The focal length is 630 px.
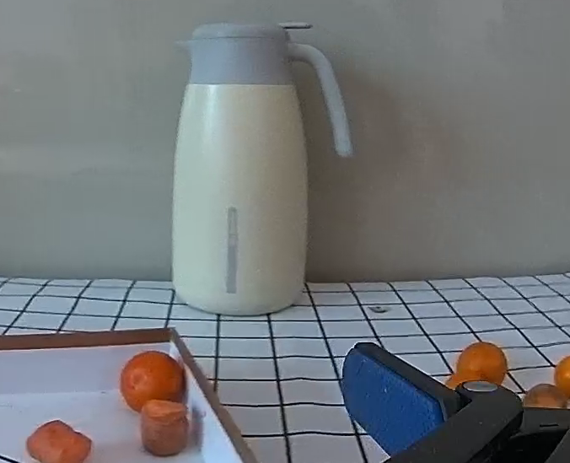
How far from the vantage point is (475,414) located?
0.313ft

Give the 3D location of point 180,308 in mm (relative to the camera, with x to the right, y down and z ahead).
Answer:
(-101, 76, 613)

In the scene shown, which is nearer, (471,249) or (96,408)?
(96,408)

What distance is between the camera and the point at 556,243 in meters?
0.753

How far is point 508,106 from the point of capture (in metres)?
0.711

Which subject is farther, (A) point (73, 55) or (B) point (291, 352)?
(A) point (73, 55)

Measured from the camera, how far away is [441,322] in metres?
0.603

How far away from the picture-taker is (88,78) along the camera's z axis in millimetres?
660

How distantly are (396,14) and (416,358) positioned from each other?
0.379 metres

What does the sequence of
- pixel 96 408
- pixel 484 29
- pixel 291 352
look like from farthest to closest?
pixel 484 29, pixel 291 352, pixel 96 408

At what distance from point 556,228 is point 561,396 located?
0.397m

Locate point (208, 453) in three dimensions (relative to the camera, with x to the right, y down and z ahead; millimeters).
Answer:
(-40, 130, 353)

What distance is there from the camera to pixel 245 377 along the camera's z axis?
0.484 meters

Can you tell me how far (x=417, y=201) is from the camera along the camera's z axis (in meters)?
0.723

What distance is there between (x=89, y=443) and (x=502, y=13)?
2.083 feet

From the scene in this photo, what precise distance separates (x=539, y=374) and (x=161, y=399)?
0.308m

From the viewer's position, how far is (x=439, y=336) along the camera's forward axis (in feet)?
1.871

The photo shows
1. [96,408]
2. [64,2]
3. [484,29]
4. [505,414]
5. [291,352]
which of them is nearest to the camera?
[505,414]

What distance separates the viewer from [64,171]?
679 millimetres

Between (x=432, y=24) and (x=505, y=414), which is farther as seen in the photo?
(x=432, y=24)

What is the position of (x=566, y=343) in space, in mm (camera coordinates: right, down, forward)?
(268, 105, 546)

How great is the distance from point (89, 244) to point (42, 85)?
0.623ft

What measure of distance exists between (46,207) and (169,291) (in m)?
0.177
